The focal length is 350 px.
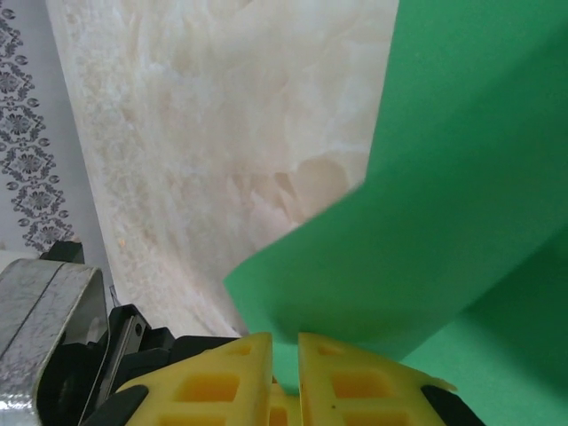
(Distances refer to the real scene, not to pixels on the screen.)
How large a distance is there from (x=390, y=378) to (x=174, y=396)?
0.131 feet

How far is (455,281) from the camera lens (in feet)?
0.281

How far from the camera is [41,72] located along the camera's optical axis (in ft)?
1.645

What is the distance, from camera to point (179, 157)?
8.60 inches

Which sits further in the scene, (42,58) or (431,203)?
(42,58)

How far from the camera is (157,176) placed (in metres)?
0.262

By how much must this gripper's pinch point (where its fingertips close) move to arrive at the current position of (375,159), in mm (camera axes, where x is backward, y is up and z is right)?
(-5, 52, 25)

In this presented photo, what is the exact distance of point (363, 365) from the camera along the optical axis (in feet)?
0.233

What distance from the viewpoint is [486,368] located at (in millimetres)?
88

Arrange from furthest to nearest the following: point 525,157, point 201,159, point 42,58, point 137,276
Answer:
1. point 42,58
2. point 137,276
3. point 201,159
4. point 525,157

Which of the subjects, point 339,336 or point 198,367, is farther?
point 339,336

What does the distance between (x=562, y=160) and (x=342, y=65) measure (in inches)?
2.42

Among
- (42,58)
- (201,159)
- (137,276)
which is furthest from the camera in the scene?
(42,58)

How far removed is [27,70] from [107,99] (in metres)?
0.285

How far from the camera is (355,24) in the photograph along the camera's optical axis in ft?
0.313

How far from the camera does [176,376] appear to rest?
2.62 inches

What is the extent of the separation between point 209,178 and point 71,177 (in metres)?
0.476

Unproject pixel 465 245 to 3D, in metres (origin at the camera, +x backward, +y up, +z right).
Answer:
(-0.082, -0.007, 0.043)

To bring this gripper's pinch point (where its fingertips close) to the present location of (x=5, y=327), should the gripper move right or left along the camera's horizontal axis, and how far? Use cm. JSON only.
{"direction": "left", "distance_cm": 6.7}

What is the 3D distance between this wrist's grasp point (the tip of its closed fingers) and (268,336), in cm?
1.1

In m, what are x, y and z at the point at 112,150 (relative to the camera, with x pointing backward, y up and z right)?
(-0.357, 0.068, -0.177)

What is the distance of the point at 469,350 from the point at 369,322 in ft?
0.090

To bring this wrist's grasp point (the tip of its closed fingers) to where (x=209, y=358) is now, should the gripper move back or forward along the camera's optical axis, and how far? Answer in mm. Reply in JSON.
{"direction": "back", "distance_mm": 19}

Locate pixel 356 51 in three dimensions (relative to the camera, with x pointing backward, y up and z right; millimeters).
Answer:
(-97, 46, 20)

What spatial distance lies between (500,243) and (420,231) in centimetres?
1.7

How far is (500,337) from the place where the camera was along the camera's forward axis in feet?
0.274

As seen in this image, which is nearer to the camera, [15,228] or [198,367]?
[198,367]
